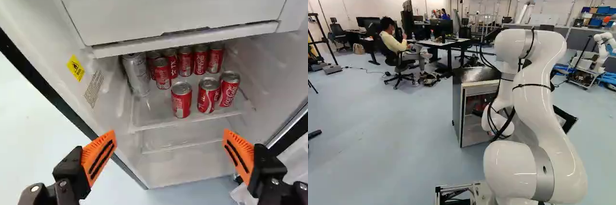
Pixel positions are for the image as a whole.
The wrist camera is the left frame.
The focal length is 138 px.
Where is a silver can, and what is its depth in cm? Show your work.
Position in the image: (136, 72)
Edges: (127, 77), (148, 73)
Size in the image = sqrt((148 - 127)^2 + (77 - 73)^2) = 21 px
Actual size ≈ 6.5 cm
Depth = focal length * actual size / size in the image = 138 * 6.5 / 21 = 42.7 cm
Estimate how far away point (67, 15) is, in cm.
18.4
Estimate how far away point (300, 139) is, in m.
0.231
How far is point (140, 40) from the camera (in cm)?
24.4
